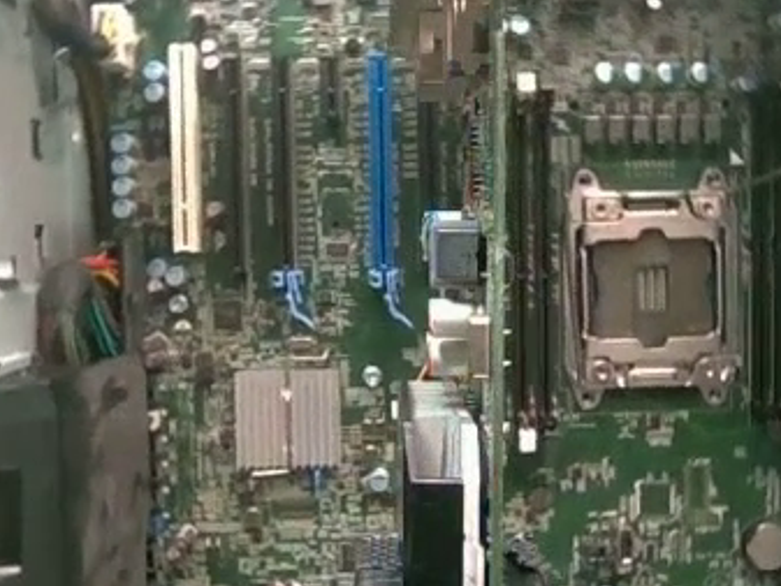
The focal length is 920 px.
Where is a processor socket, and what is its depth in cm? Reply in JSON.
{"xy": [650, 267], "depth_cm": 39.4}
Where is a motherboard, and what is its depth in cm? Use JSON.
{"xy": [304, 181], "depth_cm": 39.1}
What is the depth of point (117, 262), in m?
0.37
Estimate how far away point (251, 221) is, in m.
0.39
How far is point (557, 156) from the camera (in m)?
0.39
